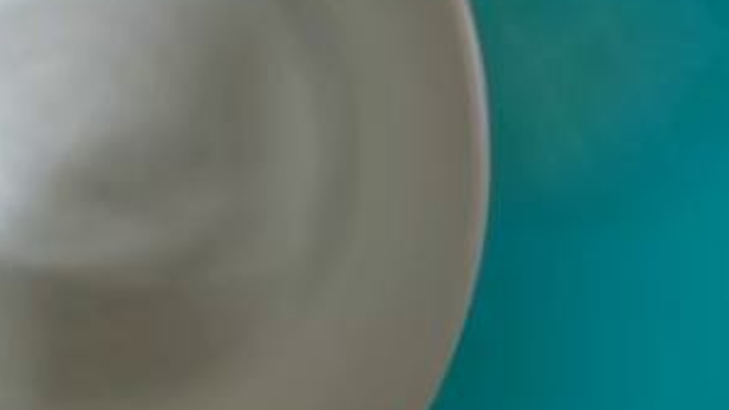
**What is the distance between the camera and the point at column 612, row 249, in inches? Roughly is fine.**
5 inches.

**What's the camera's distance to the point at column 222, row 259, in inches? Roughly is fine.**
5 inches.

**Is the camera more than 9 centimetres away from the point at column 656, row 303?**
Yes.

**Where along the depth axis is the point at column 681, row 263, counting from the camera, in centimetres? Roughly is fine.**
14 centimetres.

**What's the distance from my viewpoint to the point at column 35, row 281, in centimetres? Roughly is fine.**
12 centimetres.

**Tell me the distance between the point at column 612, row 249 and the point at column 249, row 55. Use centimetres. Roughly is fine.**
7 centimetres.

